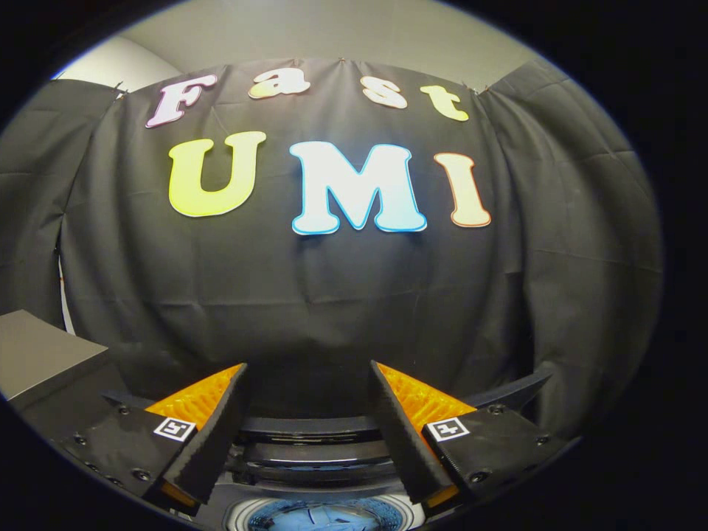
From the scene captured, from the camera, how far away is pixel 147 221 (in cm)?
52.2

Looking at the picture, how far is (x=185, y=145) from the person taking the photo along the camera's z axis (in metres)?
0.562

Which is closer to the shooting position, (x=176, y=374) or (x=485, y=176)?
(x=176, y=374)

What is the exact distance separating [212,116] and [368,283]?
32.96 inches

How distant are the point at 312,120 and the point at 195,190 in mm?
442

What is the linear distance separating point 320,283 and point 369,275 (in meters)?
0.127

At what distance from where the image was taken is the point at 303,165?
0.598 m

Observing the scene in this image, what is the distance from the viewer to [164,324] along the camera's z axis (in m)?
0.532

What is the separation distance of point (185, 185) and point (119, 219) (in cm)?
27.5

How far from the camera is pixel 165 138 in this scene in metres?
0.537

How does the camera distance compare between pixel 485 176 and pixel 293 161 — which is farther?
pixel 485 176

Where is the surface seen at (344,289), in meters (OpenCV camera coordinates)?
(-0.022, 0.069, 0.603)

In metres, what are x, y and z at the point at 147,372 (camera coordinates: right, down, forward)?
(-0.660, 0.405, 0.497)

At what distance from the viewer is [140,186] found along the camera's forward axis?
20.06 inches

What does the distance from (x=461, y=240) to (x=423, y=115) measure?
0.539 metres

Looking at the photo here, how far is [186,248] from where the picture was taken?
0.560 metres

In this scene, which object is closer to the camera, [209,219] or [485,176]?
[209,219]

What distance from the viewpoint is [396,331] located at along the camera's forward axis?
2.050 feet

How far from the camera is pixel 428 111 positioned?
70.1 cm

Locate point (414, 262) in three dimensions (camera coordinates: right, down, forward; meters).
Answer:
(0.164, -0.009, 0.636)

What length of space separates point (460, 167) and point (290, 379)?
908 millimetres
